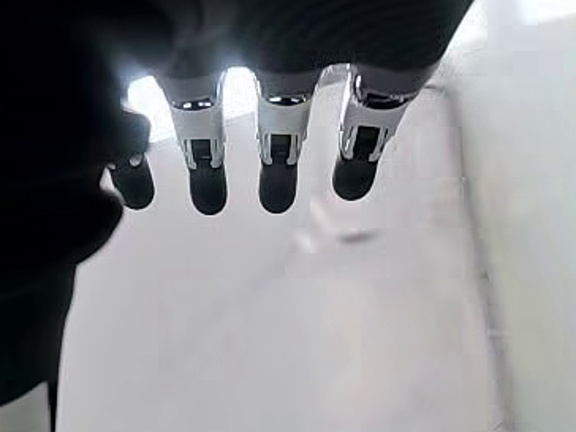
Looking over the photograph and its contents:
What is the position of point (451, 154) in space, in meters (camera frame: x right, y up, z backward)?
(0.254, 0.092, -0.835)

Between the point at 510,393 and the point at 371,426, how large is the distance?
0.645 ft

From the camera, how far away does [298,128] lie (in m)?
0.167

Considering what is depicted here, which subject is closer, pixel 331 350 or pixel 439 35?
pixel 439 35

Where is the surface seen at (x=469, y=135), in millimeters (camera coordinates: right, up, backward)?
(260, 113, -781)

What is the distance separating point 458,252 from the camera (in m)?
0.786

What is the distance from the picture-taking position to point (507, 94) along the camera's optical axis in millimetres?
493

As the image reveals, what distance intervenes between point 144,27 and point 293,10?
0.027 m

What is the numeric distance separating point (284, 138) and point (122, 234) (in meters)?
0.841

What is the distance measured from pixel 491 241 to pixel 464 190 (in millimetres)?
143

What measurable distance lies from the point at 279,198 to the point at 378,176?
0.682 m

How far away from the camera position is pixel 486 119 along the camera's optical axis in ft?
1.961

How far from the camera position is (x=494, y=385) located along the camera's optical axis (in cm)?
71.3

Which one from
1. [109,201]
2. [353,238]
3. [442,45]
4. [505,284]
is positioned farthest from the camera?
[353,238]

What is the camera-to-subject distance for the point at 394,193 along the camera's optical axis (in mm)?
840

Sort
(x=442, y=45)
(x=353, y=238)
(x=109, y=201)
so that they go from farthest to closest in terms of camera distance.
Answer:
1. (x=353, y=238)
2. (x=442, y=45)
3. (x=109, y=201)

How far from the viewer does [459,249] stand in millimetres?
786

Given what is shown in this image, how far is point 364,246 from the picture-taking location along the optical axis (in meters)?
0.825

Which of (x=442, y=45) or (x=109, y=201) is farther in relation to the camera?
(x=442, y=45)

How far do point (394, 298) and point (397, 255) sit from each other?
68mm

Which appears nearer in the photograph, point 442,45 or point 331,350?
point 442,45

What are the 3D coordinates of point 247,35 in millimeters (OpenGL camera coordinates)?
(-7, 28, -82)

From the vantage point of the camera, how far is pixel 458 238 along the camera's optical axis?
31.19 inches
